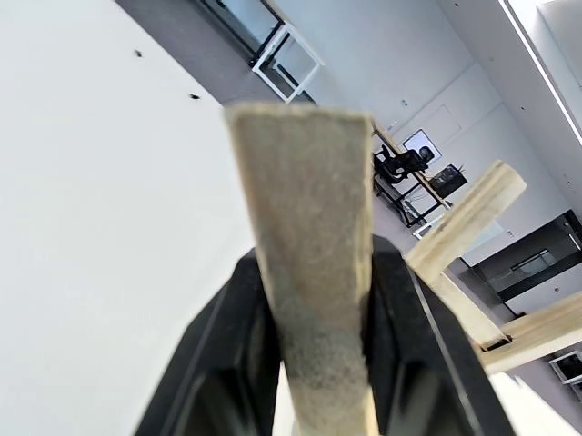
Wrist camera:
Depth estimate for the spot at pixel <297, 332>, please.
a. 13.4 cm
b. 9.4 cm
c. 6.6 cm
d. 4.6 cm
c
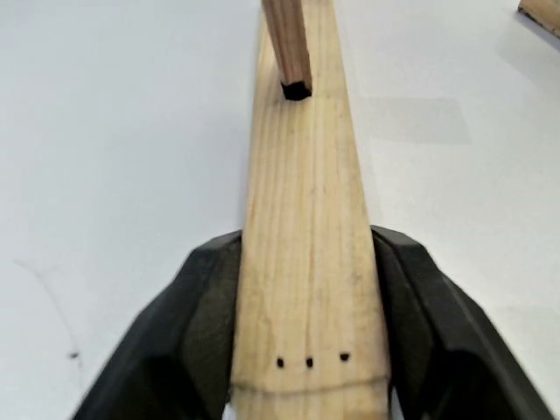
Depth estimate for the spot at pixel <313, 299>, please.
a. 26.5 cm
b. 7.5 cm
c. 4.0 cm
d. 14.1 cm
b
